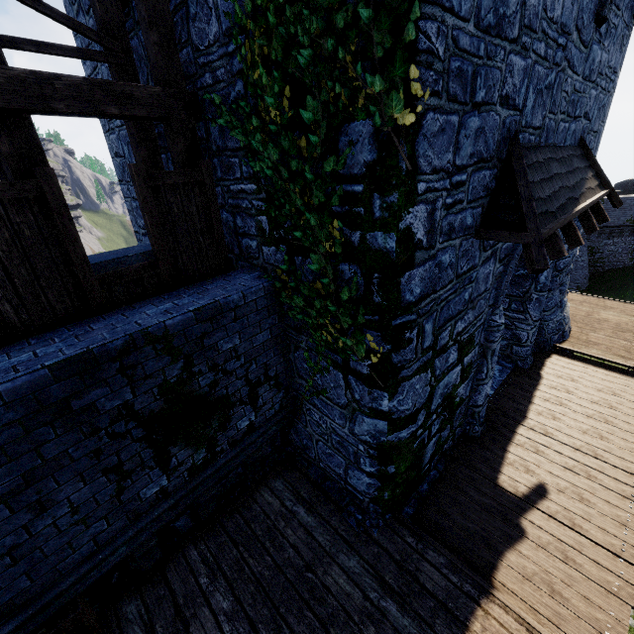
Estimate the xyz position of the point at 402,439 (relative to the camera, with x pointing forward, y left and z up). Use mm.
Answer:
(4746, -1283, -1832)

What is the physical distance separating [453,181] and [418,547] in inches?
211

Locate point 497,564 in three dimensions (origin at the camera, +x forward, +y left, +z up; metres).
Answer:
(4.82, -2.75, -3.76)

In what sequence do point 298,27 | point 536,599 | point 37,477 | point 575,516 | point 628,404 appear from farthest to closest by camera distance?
point 628,404 → point 575,516 → point 536,599 → point 37,477 → point 298,27

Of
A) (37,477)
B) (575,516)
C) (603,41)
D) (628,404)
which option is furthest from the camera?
(628,404)

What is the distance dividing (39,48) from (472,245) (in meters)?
6.61

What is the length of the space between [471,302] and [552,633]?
447 centimetres

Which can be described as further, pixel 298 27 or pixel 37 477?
pixel 37 477

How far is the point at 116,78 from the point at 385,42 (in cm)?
493

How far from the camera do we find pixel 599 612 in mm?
4250

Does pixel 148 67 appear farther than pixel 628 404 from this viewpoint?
No

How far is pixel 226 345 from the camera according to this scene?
451cm

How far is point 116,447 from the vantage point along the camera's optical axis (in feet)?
12.1

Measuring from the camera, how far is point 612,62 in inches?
281

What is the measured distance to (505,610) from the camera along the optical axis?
424cm

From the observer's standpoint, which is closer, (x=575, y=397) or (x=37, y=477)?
(x=37, y=477)

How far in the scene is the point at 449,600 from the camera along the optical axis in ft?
14.3

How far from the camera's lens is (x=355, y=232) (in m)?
3.56

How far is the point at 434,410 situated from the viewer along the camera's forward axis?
5344mm

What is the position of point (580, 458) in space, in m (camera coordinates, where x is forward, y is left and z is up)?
(6.36, -5.27, -2.83)

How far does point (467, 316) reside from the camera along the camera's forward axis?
5168 millimetres

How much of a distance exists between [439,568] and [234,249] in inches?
238

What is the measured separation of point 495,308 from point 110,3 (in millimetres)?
8128
